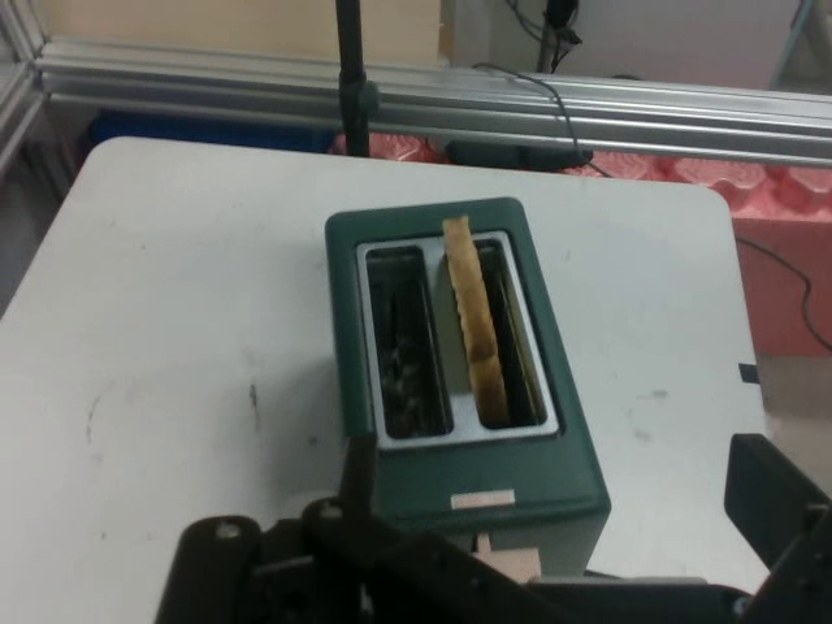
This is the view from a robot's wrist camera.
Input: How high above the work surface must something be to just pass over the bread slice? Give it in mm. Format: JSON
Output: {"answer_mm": 213}
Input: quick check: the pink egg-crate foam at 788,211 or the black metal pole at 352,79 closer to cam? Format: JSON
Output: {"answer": "black metal pole"}
